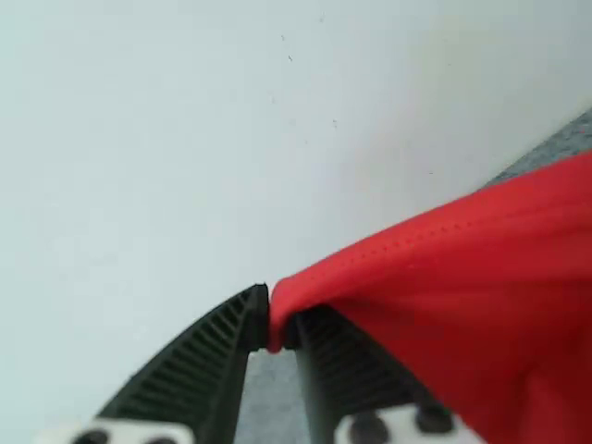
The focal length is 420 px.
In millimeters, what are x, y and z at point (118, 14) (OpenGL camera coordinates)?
(-95, 113, -227)

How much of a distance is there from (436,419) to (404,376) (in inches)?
0.58

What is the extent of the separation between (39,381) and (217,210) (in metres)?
0.239

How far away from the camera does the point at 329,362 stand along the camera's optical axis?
9.5 cm

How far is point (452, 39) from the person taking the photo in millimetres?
268

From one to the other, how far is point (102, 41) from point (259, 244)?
0.571ft

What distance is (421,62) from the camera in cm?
27.3

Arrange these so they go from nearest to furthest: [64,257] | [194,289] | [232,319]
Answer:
[232,319]
[64,257]
[194,289]

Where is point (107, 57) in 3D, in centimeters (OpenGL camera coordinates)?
(-10.6, 9.3, -23.7)

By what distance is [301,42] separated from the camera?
25.3 cm

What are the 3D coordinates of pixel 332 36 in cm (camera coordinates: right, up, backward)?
(2.3, 11.3, -25.4)

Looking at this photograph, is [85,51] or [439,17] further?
[439,17]

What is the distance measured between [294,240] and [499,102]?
183mm

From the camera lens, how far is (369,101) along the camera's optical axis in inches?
11.07

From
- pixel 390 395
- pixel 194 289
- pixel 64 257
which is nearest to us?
pixel 390 395

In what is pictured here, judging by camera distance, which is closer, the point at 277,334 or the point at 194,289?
the point at 277,334

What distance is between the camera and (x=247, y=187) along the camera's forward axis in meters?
0.301

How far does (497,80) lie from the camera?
0.291m

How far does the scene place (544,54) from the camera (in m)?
0.286

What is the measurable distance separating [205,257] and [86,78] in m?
0.150

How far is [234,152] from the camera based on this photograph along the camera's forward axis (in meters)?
0.283

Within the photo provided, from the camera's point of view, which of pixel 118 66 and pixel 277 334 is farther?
pixel 118 66

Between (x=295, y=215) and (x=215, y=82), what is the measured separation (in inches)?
4.53
